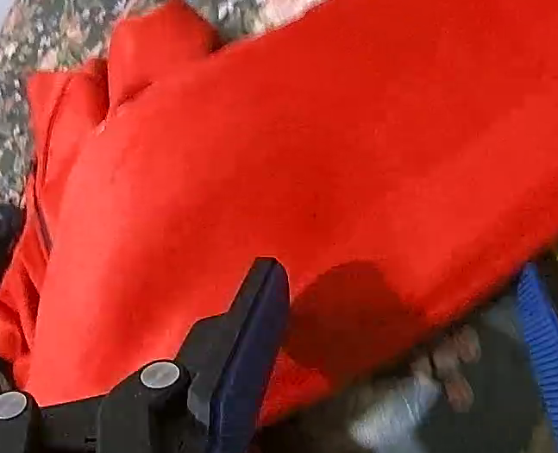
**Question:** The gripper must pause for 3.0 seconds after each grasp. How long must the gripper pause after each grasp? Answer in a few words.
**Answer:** 3.0 seconds

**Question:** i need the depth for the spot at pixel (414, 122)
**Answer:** about 133 millimeters

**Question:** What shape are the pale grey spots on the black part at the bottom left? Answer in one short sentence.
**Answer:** The pale grey spots are round.

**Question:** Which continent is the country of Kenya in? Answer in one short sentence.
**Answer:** Kenya is in Africa.

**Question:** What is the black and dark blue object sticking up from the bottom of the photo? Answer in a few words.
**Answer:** A gripper finger

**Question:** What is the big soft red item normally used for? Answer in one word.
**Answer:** Wearing

